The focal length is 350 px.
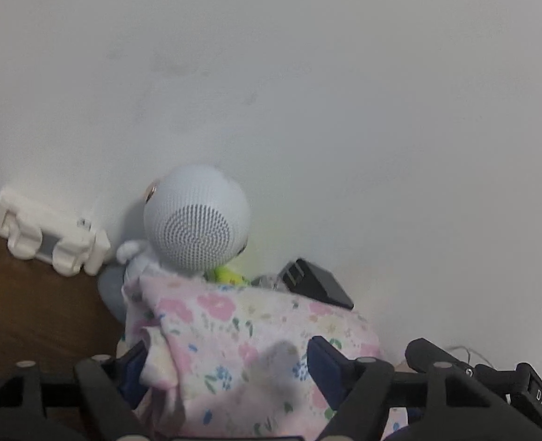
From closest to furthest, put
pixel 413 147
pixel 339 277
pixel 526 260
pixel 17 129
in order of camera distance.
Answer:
1. pixel 17 129
2. pixel 413 147
3. pixel 339 277
4. pixel 526 260

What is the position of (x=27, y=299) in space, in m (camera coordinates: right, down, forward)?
(-0.157, 0.048, 0.181)

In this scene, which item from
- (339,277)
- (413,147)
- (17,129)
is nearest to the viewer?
(17,129)

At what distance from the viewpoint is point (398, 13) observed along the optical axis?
26.6cm

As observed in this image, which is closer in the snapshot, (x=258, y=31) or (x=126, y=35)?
(x=126, y=35)

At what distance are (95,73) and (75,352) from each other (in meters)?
0.197

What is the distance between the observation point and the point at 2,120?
0.205 m

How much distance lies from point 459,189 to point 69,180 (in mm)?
420

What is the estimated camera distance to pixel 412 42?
11.16 inches

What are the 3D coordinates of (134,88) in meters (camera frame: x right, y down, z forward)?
(-0.099, -0.102, 0.235)

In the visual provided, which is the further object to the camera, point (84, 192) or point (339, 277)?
point (339, 277)

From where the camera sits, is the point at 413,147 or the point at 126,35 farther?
the point at 413,147

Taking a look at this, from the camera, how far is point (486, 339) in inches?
23.95

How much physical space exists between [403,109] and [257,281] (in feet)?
0.738

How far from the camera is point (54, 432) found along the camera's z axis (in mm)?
49

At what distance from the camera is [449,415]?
6.1cm

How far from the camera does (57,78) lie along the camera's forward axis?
210 millimetres

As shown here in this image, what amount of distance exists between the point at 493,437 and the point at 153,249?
24.1 centimetres

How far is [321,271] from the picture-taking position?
35.0cm

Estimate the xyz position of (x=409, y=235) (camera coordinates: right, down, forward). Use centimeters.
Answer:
(16.5, 1.5, 39.3)

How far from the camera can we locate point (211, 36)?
23.6cm

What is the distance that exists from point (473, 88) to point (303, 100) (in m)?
0.213
